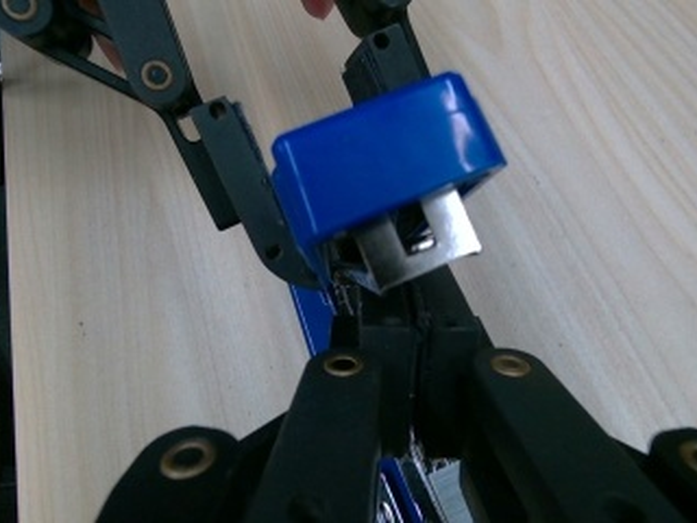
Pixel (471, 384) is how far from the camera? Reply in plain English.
The depth of pixel (471, 384) is 7.1cm.
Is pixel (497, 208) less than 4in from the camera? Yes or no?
No
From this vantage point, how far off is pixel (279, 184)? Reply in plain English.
Pixel (279, 184) is at a depth of 8.2cm.
